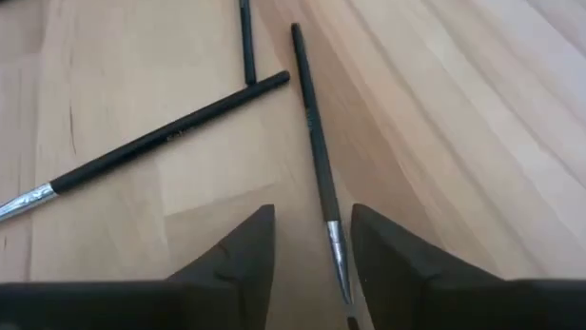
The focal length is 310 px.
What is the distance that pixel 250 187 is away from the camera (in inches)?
4.75

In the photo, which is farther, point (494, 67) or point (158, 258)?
point (494, 67)

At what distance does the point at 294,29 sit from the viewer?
15.5 cm

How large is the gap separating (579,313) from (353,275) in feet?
0.25

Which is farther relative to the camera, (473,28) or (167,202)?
(473,28)

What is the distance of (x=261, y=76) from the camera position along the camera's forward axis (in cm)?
14.6

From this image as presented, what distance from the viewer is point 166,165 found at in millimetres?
124

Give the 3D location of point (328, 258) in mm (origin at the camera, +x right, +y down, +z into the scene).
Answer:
(13, 33, 110)

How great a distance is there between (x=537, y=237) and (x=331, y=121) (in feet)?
0.29

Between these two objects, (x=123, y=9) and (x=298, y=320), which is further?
(x=123, y=9)

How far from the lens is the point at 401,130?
0.441 feet

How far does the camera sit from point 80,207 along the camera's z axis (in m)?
0.12

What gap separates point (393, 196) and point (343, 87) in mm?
56

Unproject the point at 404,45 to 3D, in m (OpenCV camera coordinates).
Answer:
(0.057, -0.061, 0.158)

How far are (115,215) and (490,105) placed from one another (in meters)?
0.17

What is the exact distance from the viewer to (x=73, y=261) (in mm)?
106

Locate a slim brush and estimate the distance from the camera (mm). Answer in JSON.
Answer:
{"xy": [317, 154], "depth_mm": 126}

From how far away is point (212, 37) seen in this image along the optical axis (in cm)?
15.6
